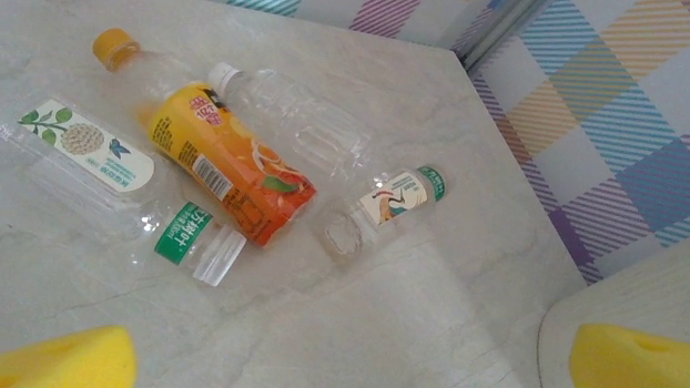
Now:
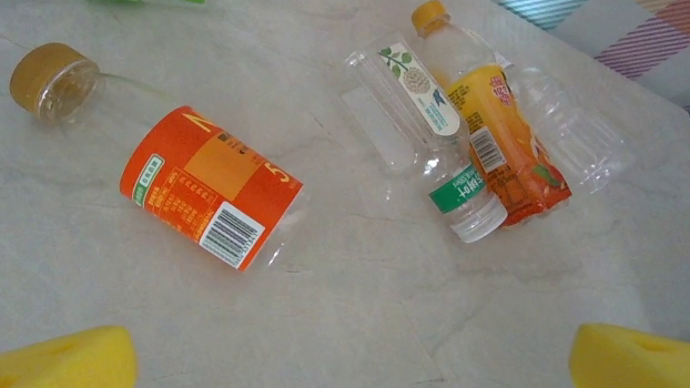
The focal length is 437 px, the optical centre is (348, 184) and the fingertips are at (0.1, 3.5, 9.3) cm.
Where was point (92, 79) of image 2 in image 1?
out of view
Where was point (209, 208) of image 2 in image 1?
out of view
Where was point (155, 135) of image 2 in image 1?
out of view
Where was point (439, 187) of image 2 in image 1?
[158, 242]
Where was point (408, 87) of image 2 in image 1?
[70, 150]
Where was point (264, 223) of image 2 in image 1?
out of view
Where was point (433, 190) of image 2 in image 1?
[154, 246]
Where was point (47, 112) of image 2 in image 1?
out of view
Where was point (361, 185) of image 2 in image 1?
[71, 271]
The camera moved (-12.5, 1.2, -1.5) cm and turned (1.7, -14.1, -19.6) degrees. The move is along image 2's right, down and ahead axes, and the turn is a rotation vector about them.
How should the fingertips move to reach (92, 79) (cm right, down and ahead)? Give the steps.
Same point in image 1: out of view, so can't triangulate
Depth by eye ≈ 23.2 cm
Right of the camera ≈ -13.8 cm
Down from the camera ≈ -5.7 cm
From the fingertips = (right, down, depth) - fingertips = (-13.8, -5.7, 23.2) - (0.1, 3.5, 9.3) = (-13.9, -9.2, 13.9) cm
Would the fingertips close on that exact spot? no
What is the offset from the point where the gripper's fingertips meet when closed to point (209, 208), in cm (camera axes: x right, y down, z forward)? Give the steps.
Same point in image 1: out of view, so can't triangulate
Depth by eye ≈ 20.9 cm
Right of the camera = (x - centre x) * depth / focal length = (209 - 348) * 20.9 / 437 = -6.6 cm
Down from the camera = (y - centre y) * depth / focal length = (208 - 184) * 20.9 / 437 = 1.1 cm
From the fingertips = (right, down, depth) - fingertips = (-6.6, 1.1, 20.9) - (0.1, 3.5, 9.3) = (-6.7, -2.4, 11.6) cm
Would the fingertips close on that exact spot? no
